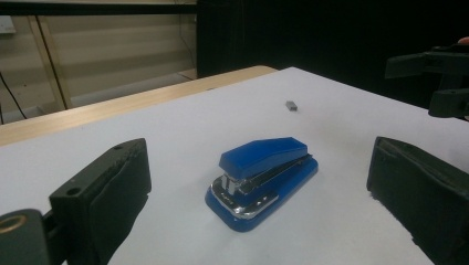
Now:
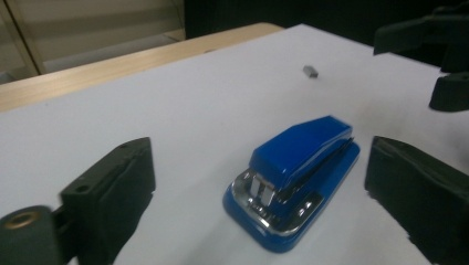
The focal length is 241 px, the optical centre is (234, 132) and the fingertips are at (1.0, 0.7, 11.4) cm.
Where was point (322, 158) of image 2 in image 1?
[278, 164]
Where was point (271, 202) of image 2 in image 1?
[234, 192]
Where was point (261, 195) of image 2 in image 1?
[228, 188]
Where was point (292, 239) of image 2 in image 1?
[250, 221]
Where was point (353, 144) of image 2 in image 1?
[312, 159]
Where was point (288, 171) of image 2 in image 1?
[242, 167]
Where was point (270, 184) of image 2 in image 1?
[232, 178]
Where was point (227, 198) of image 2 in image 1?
[208, 194]
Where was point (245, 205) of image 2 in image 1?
[219, 197]
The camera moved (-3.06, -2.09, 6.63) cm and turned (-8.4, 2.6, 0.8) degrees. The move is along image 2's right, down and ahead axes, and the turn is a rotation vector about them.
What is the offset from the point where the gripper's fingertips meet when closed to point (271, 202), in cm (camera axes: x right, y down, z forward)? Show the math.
Same point in image 1: (234, 192)
Lens distortion: small
Without the rotation = (234, 192) rotated by (8.4, -2.6, -0.8) degrees = (224, 156)
Parallax in x = 224 - 271 = -47 px
Pixels from centre = 224 - 234 = -10 px
Depth = (focal length · move right - pixels from centre · move ahead) / parallax = (241 · (-3.06) - (-10) · 6.63) / (-47) = (-737.46 - (-66.3)) / (-47) = -671.16 / (-47) = 14.3 cm
Right of the camera = (x - centre x) · depth / focal length = (271 - 234) · 14.3 / 241 = 2.2 cm
Down from the camera = (y - centre y) · depth / focal length = (202 - 132) · 14.3 / 241 = 4.2 cm
Offset = (right, down, depth) - fingertips = (2.2, 4.2, 14.3) - (1.0, 0.7, 11.4) = (1.2, 3.5, 2.9) cm
Between the fingers? no
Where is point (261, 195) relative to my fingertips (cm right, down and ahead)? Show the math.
Same point in image 1: (228, 188)
Lens distortion: small
Without the rotation = (228, 188) rotated by (8.4, -2.6, -0.8) degrees = (218, 152)
Parallax in x = 218 - 261 = -43 px
Pixels from centre = 218 - 234 = -16 px
Depth = (focal length · move right - pixels from centre · move ahead) / parallax = (241 · (-3.06) - (-16) · 6.63) / (-43) = (-737.46 - (-106.08)) / (-43) = -631.38 / (-43) = 14.7 cm
Right of the camera = (x - centre x) · depth / focal length = (261 - 234) · 14.7 / 241 = 1.6 cm
Down from the camera = (y - centre y) · depth / focal length = (195 - 132) · 14.7 / 241 = 3.8 cm
Offset = (right, down, depth) - fingertips = (1.6, 3.8, 14.7) - (1.0, 0.7, 11.4) = (0.6, 3.1, 3.3) cm
Between the fingers? no
